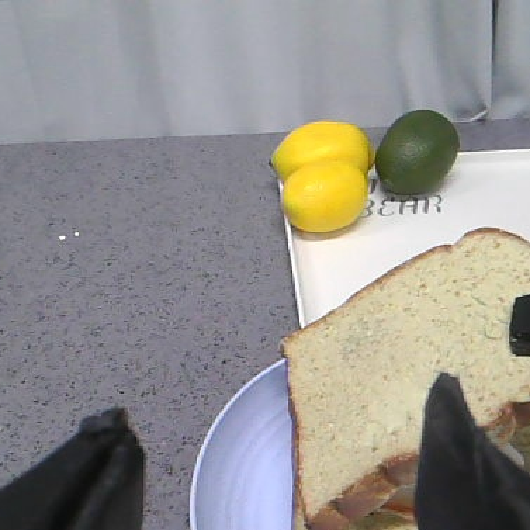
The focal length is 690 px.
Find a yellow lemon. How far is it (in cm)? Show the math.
Position in the image: (325, 196)
Opposite edges: (283, 195), (366, 195)
Apparent span = 366 - 283 = 83 px
True span: about 6.7 cm
Distance = focal length * true span / apparent span = 690 * 6.7 / 83 = 55.7 cm
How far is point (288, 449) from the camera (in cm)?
39.0
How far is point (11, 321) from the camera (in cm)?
49.2
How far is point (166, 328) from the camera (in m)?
0.485
